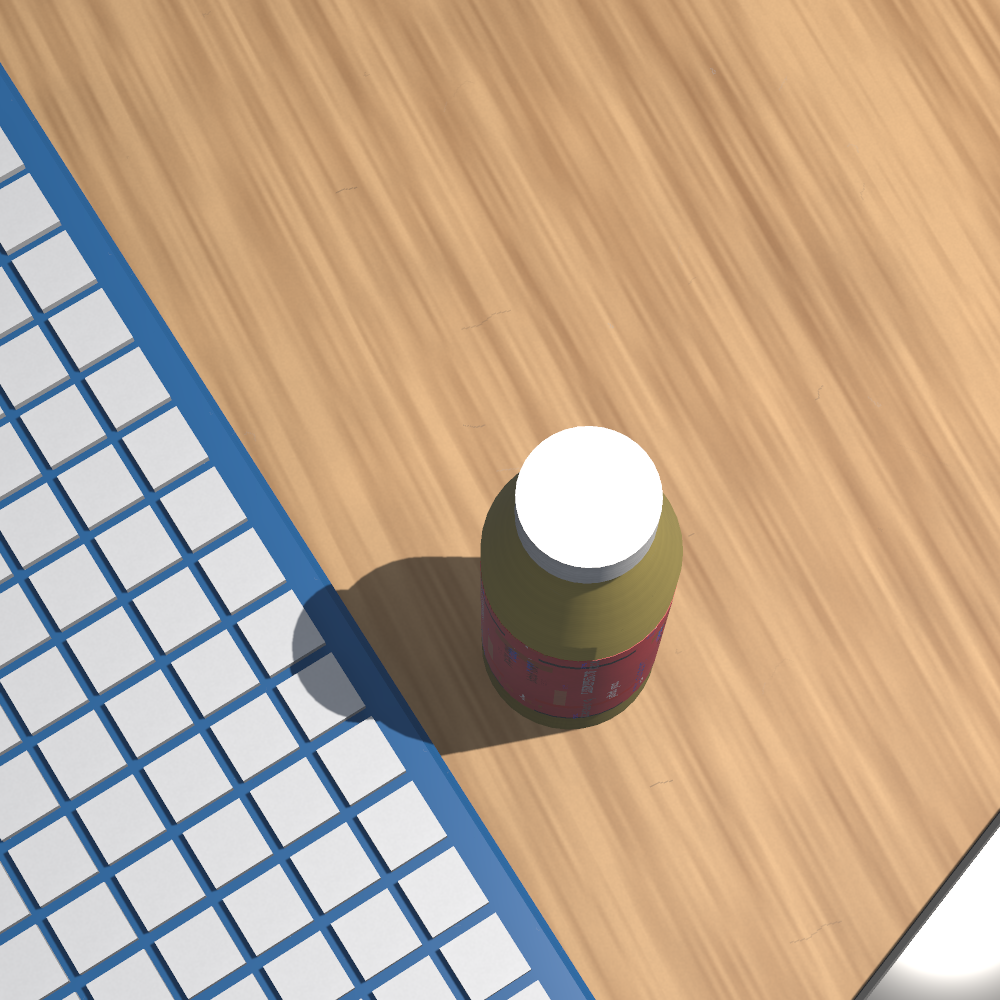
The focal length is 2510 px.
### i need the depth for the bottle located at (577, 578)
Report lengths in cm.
It's about 51.5 centimeters away.

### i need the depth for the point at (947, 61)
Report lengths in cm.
It's about 68.7 centimeters away.

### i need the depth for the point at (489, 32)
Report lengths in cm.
It's about 68.9 centimeters away.

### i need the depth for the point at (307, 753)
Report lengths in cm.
It's about 62.0 centimeters away.

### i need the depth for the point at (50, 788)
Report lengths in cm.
It's about 61.7 centimeters away.

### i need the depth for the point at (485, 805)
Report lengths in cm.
It's about 63.0 centimeters away.

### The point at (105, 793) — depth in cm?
About 61.4 centimeters.

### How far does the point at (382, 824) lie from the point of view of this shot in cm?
Depth: 61.2 centimeters.

